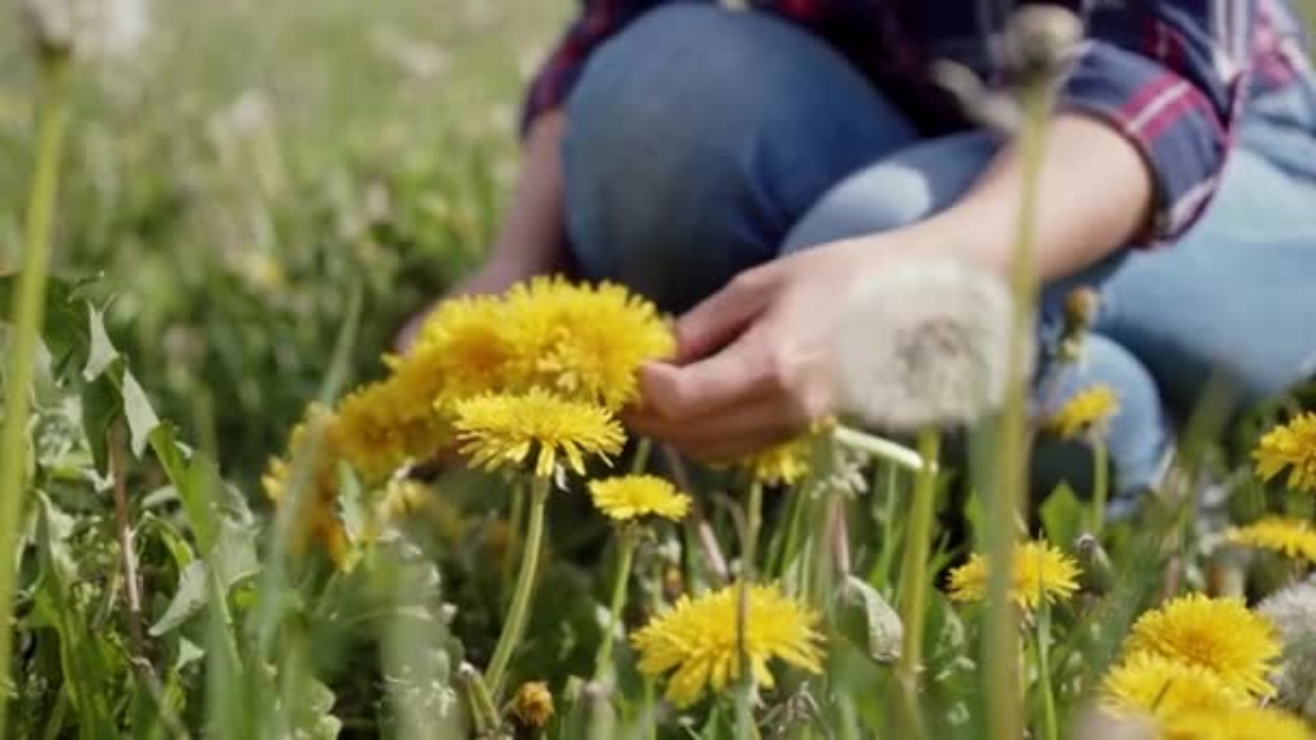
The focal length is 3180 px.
| viewer distance to the white dandelion seed head at pixel (925, 347) (inches) | 34.9 |
| pixel (578, 377) depth from viewpoint (inches) | 46.6 |
| depth to the dandelion puff stem at pixel (918, 561) (inches) | 36.6 |
| Distance (the white dandelion seed head at pixel (925, 347), the dandelion puff stem at pixel (918, 561)) (inches) | 3.0 |
| pixel (74, 37) z distance from camera (inches) | 31.8 |
